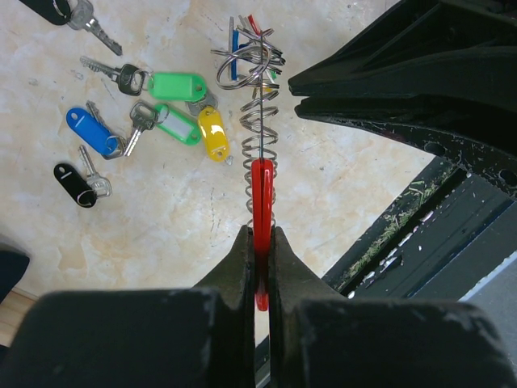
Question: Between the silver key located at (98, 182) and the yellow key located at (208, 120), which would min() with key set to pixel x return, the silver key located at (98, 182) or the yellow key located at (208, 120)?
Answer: the silver key

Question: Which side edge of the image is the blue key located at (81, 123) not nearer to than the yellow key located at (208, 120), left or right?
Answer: right

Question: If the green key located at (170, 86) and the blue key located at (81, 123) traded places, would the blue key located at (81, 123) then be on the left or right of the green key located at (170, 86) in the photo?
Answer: right

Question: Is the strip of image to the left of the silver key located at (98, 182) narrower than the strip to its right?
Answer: yes

